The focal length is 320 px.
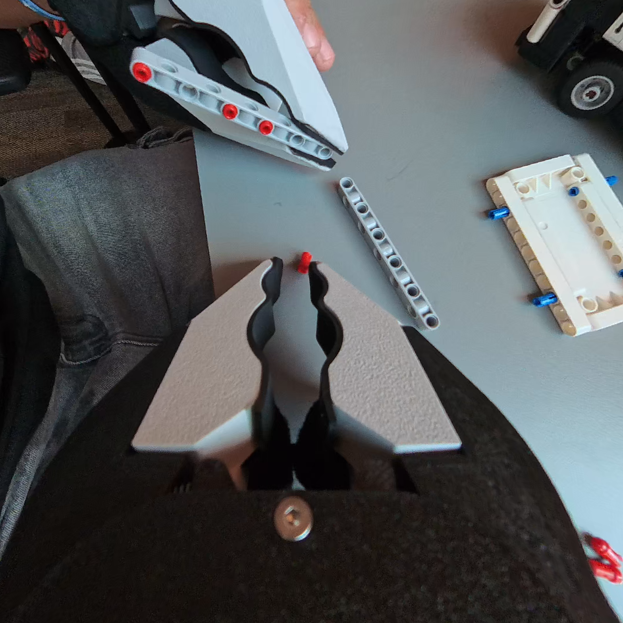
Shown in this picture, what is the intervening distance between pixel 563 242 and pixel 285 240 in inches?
5.56

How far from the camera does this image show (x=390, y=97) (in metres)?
0.185

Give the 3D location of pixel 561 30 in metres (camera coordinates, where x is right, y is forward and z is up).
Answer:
(0.128, 0.164, 0.145)

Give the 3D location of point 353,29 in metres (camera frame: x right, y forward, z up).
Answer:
(0.026, 0.195, 0.178)

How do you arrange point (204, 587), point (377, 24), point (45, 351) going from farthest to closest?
1. point (45, 351)
2. point (377, 24)
3. point (204, 587)

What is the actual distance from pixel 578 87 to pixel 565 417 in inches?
6.86

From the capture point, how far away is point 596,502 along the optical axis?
143mm

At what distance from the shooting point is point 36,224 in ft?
0.952

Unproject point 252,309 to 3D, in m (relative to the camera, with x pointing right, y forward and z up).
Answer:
(-0.019, 0.101, 0.001)

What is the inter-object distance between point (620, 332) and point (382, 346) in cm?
14.7

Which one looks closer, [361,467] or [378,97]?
[361,467]

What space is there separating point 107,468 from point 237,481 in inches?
3.42

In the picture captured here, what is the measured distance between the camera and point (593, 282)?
0.164 metres

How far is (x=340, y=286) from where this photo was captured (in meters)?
0.114

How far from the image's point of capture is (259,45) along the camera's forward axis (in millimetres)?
121

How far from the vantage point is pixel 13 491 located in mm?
227

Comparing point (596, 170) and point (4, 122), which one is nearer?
point (596, 170)

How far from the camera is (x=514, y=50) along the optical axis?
19.7cm

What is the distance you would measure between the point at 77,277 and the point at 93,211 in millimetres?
75

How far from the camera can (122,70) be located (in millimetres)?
150

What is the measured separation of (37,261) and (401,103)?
13.06 inches

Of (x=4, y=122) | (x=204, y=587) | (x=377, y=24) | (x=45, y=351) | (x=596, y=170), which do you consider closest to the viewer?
(x=204, y=587)

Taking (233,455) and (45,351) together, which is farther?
(45,351)
